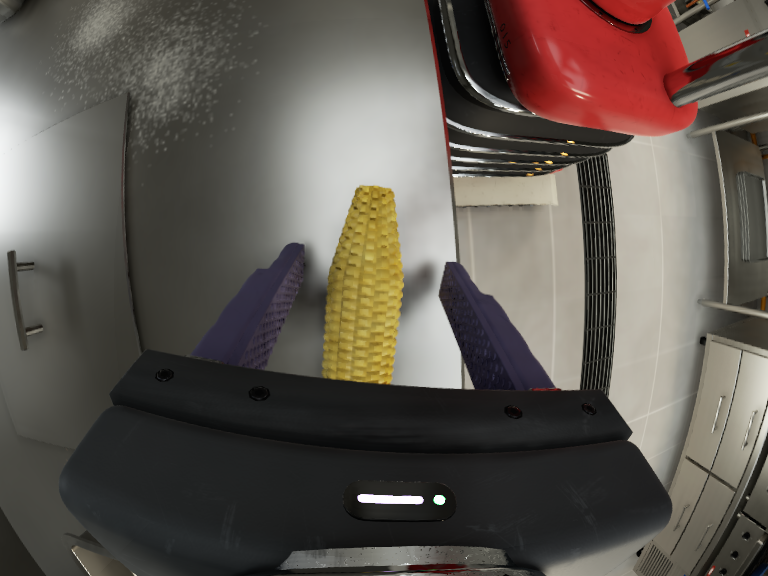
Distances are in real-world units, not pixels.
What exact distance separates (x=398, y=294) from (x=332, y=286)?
4.0 cm

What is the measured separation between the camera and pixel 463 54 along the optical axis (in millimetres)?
426

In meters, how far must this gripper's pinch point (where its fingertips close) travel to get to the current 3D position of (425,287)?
0.05

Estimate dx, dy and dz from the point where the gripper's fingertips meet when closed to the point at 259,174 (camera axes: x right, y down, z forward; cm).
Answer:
(-8.1, -6.9, 1.4)

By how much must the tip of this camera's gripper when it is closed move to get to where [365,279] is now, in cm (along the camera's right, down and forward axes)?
(-0.4, 0.6, -1.9)

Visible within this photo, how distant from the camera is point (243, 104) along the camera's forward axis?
0.703 ft

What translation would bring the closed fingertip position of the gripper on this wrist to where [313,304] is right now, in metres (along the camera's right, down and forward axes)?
(-0.043, 0.022, 0.027)

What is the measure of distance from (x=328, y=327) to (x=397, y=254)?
0.199 feet

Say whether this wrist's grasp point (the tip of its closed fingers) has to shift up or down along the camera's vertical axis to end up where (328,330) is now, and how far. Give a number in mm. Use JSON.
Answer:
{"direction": "down", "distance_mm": 36}

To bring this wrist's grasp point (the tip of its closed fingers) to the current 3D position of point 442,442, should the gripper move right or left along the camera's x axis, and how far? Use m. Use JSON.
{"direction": "right", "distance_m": 0.018}

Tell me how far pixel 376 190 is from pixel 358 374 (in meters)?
0.11

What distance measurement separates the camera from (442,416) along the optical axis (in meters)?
0.07

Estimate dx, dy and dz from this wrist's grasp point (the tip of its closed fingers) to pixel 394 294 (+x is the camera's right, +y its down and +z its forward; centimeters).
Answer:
(1.2, 1.4, -0.8)

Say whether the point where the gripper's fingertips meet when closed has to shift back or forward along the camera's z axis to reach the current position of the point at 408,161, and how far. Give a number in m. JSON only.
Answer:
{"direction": "forward", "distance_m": 0.021}

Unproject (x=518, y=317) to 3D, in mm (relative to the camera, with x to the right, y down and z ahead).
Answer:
(489, 107, 1183)

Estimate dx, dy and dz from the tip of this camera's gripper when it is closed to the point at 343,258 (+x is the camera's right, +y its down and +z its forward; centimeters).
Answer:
(-1.7, -0.6, -1.1)

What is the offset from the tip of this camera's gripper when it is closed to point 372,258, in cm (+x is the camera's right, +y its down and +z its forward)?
(0.0, -0.6, -1.7)

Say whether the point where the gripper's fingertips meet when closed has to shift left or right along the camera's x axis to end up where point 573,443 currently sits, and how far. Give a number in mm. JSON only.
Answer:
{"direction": "right", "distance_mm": 51}

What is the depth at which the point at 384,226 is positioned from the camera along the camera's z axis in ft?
0.65

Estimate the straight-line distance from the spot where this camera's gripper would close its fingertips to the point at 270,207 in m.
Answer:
0.09
